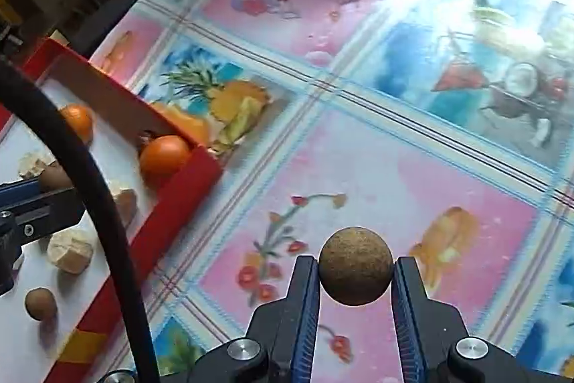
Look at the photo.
**Would the small brown round fruit at [353, 260] make it through a 0.88 centimeters-wide passage?**
no

**Depth to the cut pale chunk at [71, 248], please. Measure in cm. Leave out the unit.**
20.4

**Is the orange at [164, 157] or the small brown round fruit at [353, 260] the nearer one?**
small brown round fruit

